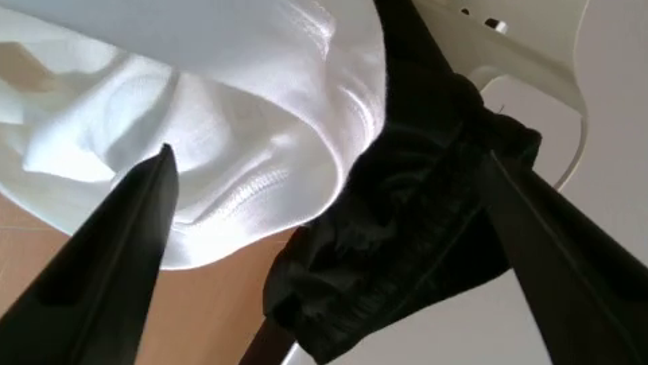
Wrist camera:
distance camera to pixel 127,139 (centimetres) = 18
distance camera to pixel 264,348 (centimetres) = 99
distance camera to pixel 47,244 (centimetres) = 52
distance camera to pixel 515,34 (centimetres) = 43
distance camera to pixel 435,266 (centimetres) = 30
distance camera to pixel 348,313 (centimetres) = 31
